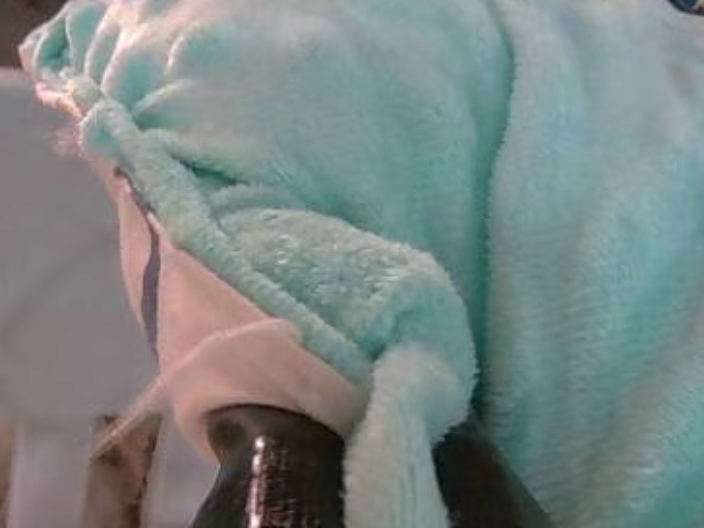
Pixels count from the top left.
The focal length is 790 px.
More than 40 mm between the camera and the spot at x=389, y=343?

yes

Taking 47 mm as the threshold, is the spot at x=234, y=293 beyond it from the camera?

yes

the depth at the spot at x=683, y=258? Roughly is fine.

111 mm

